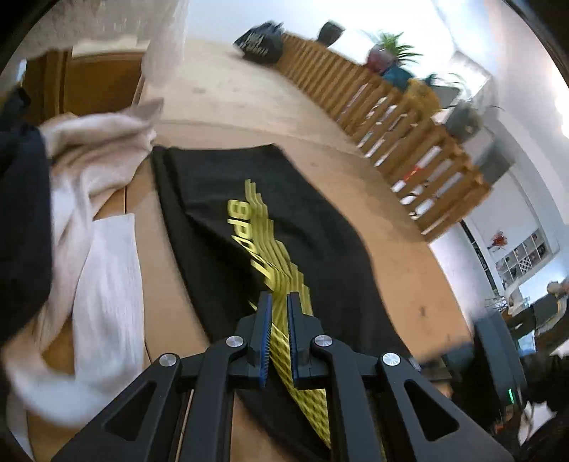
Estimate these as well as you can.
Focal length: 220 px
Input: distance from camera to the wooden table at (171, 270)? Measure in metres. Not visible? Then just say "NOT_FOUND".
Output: About 0.189 meters.
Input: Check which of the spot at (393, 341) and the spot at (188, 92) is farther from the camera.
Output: It would be the spot at (188, 92).
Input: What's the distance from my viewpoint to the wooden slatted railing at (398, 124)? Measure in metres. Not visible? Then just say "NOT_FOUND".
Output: Close to 0.578 meters.
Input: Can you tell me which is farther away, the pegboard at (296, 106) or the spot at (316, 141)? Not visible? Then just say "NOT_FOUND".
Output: NOT_FOUND
